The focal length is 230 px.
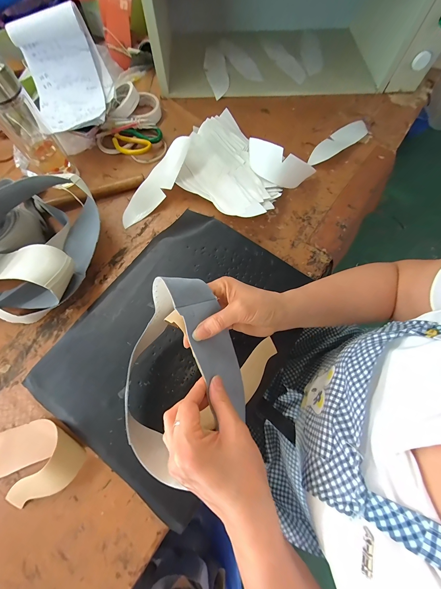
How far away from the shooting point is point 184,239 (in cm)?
44.3

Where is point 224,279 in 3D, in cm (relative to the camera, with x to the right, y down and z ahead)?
(0.5, -1.9, 29.6)

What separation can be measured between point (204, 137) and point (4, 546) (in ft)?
2.45

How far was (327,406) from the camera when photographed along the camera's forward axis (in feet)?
0.83

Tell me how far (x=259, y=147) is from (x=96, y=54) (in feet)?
1.29

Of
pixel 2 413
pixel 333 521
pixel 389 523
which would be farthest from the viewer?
pixel 2 413

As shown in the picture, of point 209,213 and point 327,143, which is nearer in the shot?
point 209,213

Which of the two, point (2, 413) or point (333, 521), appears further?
point (2, 413)

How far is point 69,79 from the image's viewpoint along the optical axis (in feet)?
1.64

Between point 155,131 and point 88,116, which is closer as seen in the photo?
point 88,116

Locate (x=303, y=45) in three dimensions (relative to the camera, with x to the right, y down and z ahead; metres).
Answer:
(0.232, -0.695, 0.653)

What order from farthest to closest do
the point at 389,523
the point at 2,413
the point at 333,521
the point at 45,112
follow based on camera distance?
the point at 45,112 > the point at 2,413 > the point at 333,521 > the point at 389,523

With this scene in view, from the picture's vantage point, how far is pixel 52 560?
0.30 meters

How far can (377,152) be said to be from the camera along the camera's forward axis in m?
0.54

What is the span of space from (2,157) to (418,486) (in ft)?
2.97

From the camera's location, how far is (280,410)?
409mm

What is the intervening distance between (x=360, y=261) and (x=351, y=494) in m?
1.19

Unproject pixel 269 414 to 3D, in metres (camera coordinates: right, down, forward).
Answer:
(0.086, 0.210, 0.407)

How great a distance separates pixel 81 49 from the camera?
478 mm

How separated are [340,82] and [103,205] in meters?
0.85

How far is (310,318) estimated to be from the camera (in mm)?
327

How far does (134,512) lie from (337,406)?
1.007 feet

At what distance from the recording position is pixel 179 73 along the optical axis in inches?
32.16
